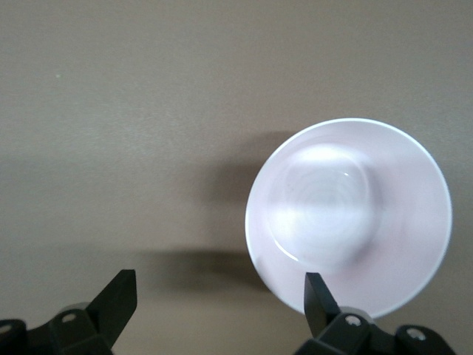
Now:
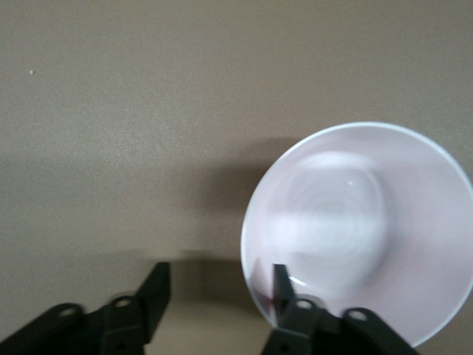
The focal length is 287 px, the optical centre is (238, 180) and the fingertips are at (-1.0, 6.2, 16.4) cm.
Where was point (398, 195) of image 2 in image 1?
[383, 183]
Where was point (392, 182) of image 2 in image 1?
[378, 171]
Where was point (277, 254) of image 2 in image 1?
[277, 236]
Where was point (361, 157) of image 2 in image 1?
[350, 149]
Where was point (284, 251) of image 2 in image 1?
[283, 233]
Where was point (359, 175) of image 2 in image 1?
[349, 165]
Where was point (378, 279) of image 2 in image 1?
[365, 256]
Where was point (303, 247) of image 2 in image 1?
[299, 229]
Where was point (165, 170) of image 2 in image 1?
[176, 162]
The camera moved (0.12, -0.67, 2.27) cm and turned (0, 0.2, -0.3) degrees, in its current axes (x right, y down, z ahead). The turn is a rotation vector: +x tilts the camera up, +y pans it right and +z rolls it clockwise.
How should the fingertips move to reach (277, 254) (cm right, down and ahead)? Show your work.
Match in image 1: (277, 236)
Lens distortion: small
With the camera's turn undone = (277, 236) rotated by (0, -0.2, 0.3) degrees = (276, 236)
Parallax in y = 236 - 254 = -18 px
Pixels from centre = 236 - 180 = 56 px
Depth = (focal length × move down - pixels from centre × move ahead) / parallax = (287 × (-0.67) - 56 × 2.27) / (-18) = (-192.29 - 127.12) / (-18) = -319.41 / (-18) = 17.7 cm
Right of the camera = (x - centre x) × depth / focal length = (277 - 238) × 17.7 / 287 = 2.4 cm
Down from the camera = (y - centre y) × depth / focal length = (254 - 180) × 17.7 / 287 = 4.6 cm
Offset = (right, down, depth) - fingertips = (2.4, 4.6, 17.7) - (-1.0, 6.2, 16.4) = (3.4, -1.6, 1.3) cm
Between the fingers? maybe
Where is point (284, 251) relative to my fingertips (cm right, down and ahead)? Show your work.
Match in image 1: (283, 233)
Lens distortion: small
With the camera's turn undone = (283, 233) rotated by (0, -0.2, 0.3) degrees = (282, 233)
Parallax in y = 233 - 251 = -18 px
Pixels from centre = 233 - 180 = 53 px
Depth = (focal length × move down - pixels from centre × move ahead) / parallax = (287 × (-0.67) - 53 × 2.27) / (-18) = (-192.29 - 120.31) / (-18) = -312.6 / (-18) = 17.4 cm
Right of the camera = (x - centre x) × depth / focal length = (284 - 238) × 17.4 / 287 = 2.8 cm
Down from the camera = (y - centre y) × depth / focal length = (251 - 180) × 17.4 / 287 = 4.3 cm
Offset = (right, down, depth) - fingertips = (2.8, 4.3, 17.4) - (-1.0, 6.2, 16.4) = (3.8, -1.9, 1.0) cm
Between the fingers? no
